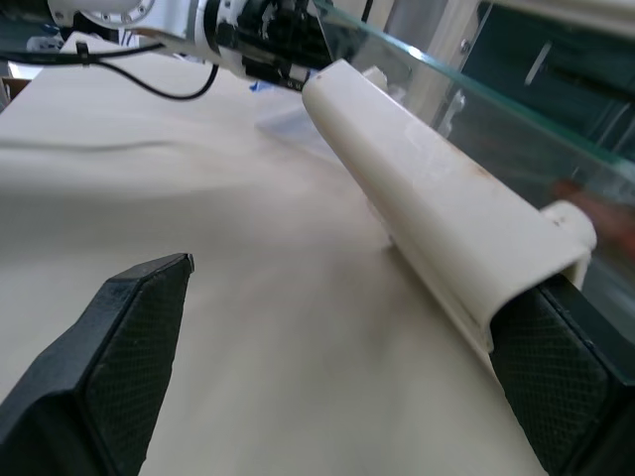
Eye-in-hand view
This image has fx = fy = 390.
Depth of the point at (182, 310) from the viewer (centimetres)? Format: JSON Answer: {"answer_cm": 9.6}
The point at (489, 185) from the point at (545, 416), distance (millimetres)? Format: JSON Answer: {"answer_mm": 44}
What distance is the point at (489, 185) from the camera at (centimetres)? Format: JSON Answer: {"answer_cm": 8.0}
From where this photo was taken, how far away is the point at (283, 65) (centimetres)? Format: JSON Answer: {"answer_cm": 27.0}
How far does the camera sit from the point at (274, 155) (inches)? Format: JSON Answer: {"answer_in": 16.8}
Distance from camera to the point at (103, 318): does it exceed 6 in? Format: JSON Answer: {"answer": false}
